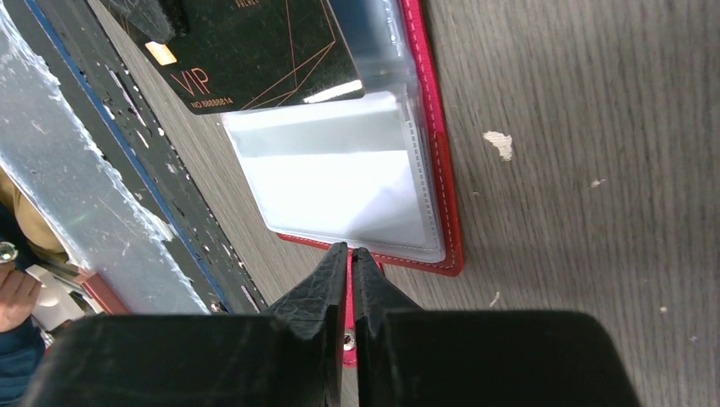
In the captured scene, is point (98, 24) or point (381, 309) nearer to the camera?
point (381, 309)

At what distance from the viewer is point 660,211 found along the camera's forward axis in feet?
0.305

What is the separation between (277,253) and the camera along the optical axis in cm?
22.0

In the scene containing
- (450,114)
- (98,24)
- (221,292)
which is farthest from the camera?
(221,292)

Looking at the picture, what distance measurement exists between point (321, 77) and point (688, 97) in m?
0.088

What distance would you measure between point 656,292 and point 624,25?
0.074 m

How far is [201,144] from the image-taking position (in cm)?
20.2

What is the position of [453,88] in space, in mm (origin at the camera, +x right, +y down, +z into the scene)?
(29, -35, 107)

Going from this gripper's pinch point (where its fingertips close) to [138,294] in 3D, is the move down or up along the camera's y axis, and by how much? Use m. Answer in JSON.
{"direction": "down", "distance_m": 0.099}

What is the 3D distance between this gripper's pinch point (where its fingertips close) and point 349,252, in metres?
0.006

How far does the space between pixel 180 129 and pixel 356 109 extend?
0.134m

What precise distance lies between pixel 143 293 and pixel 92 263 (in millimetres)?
163

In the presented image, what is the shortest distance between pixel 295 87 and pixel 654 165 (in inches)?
3.88

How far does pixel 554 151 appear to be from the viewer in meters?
0.100

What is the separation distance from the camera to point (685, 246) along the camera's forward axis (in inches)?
3.71

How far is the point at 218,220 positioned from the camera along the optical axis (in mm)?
241

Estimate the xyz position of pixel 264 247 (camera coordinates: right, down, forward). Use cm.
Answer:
(-5.6, 2.4, 22.5)

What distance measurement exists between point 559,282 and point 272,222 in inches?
4.86

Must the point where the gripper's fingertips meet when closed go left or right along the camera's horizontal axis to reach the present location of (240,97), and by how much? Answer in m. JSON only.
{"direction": "left", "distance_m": 0.036}

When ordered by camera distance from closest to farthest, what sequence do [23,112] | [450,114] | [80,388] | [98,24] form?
[80,388] → [450,114] → [98,24] → [23,112]

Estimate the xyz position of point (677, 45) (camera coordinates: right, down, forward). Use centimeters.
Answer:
(6.7, -3.4, 7.5)

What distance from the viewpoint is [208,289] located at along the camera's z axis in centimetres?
31.5

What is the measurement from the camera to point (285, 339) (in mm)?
41

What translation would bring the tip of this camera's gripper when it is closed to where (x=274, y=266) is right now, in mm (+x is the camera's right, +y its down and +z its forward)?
(-48, 19, 81)

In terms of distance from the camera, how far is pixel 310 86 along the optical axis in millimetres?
111

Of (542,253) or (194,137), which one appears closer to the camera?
(542,253)
